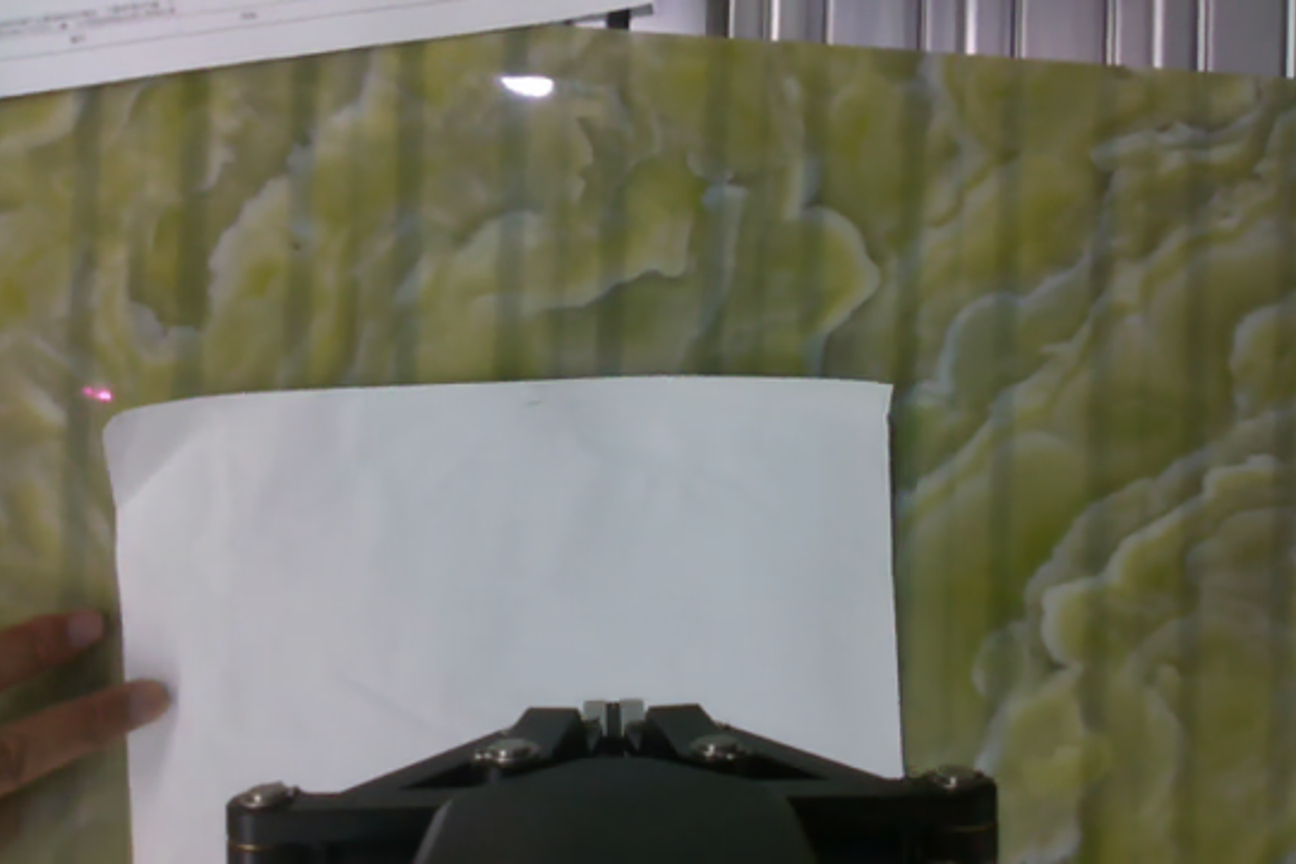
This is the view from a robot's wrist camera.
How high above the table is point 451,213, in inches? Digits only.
0.0

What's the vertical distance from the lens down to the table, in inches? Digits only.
16.8

